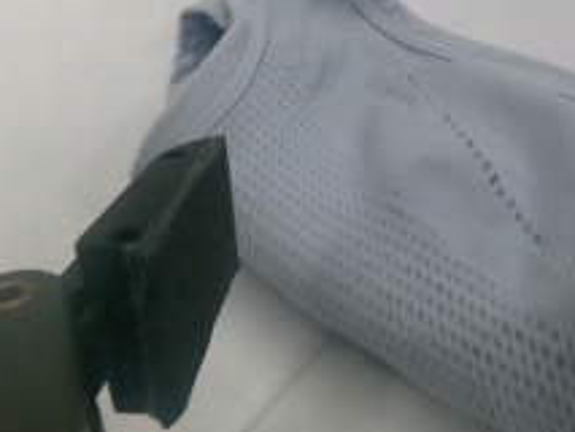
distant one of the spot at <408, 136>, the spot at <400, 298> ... The spot at <408, 136>.
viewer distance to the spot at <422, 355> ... 6.0 inches.
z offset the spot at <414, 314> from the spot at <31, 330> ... 3.2 inches.
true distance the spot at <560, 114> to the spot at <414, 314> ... 3.5 inches.
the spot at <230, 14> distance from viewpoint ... 8.5 inches.
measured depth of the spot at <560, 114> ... 7.3 inches.
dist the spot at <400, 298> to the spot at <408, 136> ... 2.4 inches.
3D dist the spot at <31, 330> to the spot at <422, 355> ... 4.2 inches.
